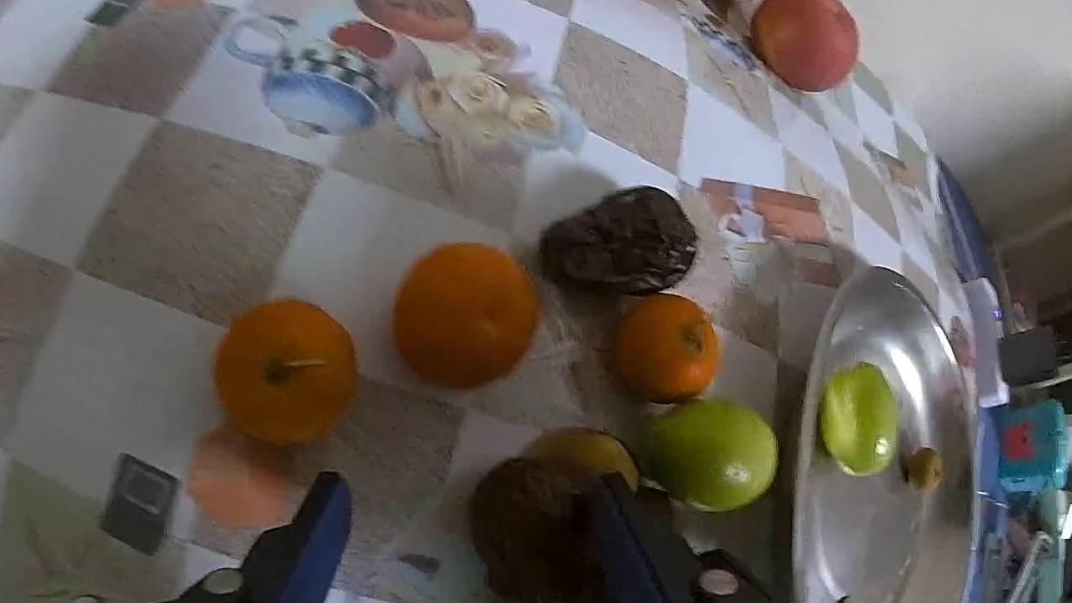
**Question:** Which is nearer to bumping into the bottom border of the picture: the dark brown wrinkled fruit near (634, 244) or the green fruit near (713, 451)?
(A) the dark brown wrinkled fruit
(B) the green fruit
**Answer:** (B)

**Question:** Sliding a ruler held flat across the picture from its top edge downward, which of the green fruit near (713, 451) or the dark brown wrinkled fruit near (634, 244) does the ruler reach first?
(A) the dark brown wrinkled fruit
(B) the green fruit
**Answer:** (A)

